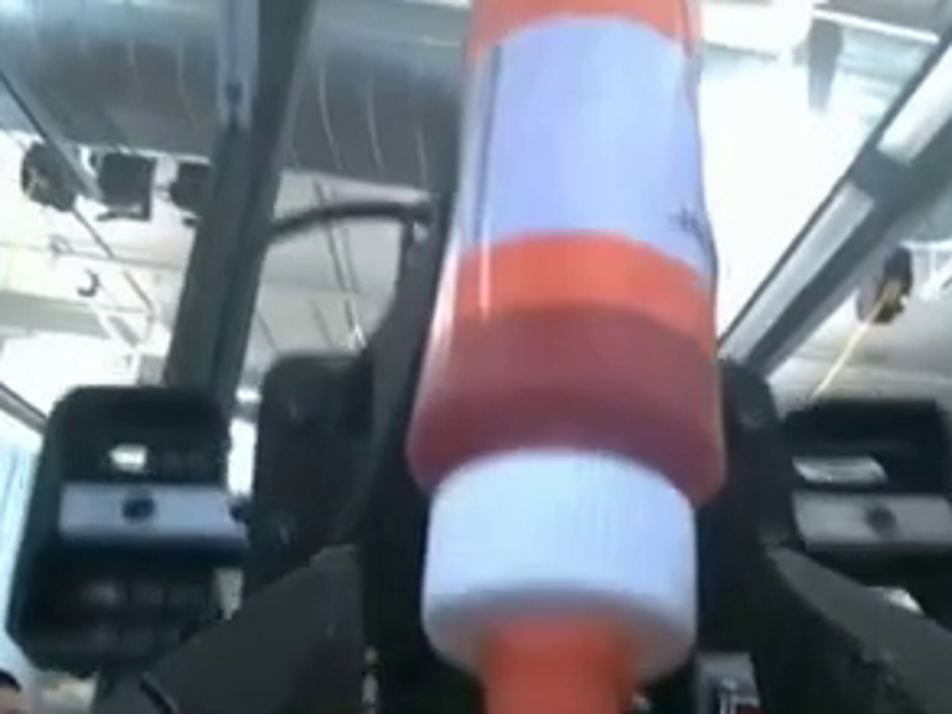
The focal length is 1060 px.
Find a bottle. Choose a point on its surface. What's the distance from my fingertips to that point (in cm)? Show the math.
Where the fingertips would meet: pixel (565, 629), depth ≈ 10.9 cm
Bottle: pixel (565, 431), depth ≈ 11.5 cm
Ahead = object depth - fingertip depth = 11.5 - 10.9 = 0.6 cm
Right of the fingertips ≈ 0.1 cm
Down from the fingertips ≈ -2.0 cm
Distance = sqrt(ahead^2 + right^2 + down^2) = sqrt(0.6^2 + 0.1^2 + (-2.0)^2) = 2.1 cm
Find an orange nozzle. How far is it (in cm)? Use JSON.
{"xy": [555, 663], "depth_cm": 10.9}
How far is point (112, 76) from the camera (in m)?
2.583
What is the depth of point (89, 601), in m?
0.198
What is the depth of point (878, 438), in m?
0.222
